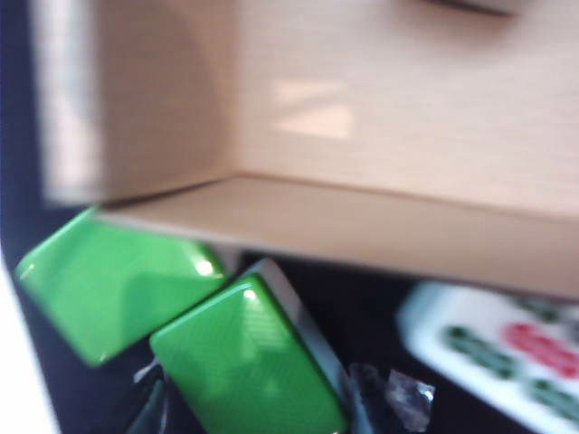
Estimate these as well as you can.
Camera-to-surface at (x=14, y=187) range (centimeters)? -> About 12.3cm.
how far apart the surface at (x=302, y=127) and the surface at (x=381, y=280)
[centimeters] -> About 4.6cm.
Please tell me whether the surface at (x=10, y=147) or the surface at (x=52, y=301) is farther from the camera. -> The surface at (x=10, y=147).
What's the distance to the surface at (x=295, y=170) from the camera position (centimeters)? -> About 10.9cm.
What's the 3D distance the surface at (x=14, y=187) to the surface at (x=10, y=147) (centimeters)? -> About 1.2cm.
